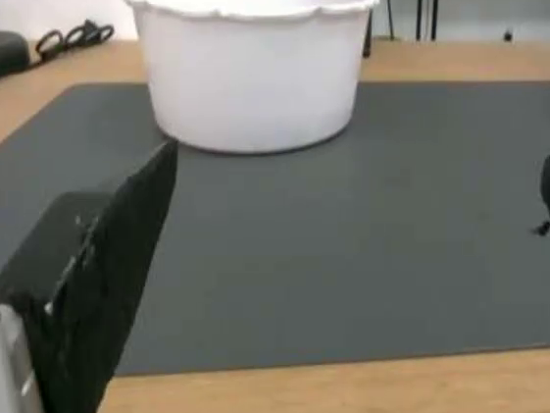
real distance point (525, 84) to the bowl at (254, 60) ... 382 mm
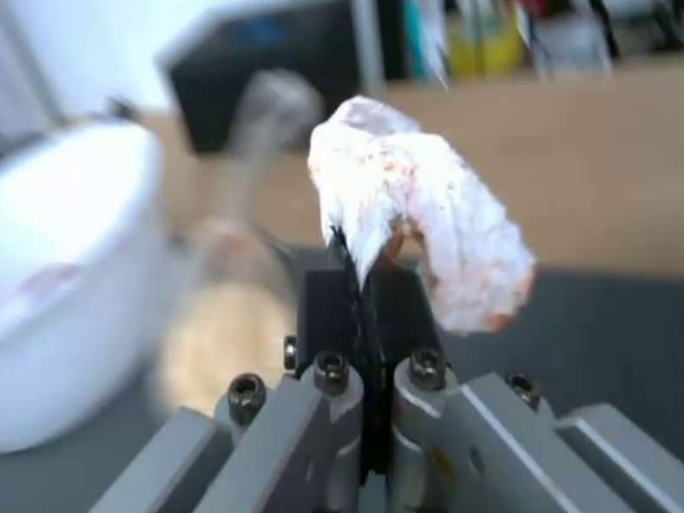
real distance point (576, 276) to point (465, 358) ... 92 mm
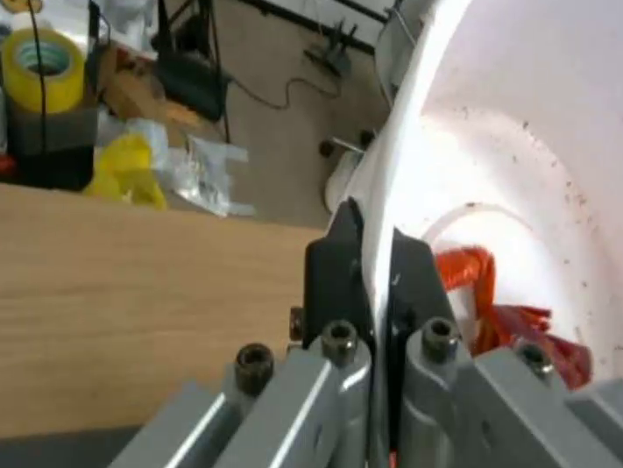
real distance point (453, 187) to the bowl at (604, 134) ... 84 mm
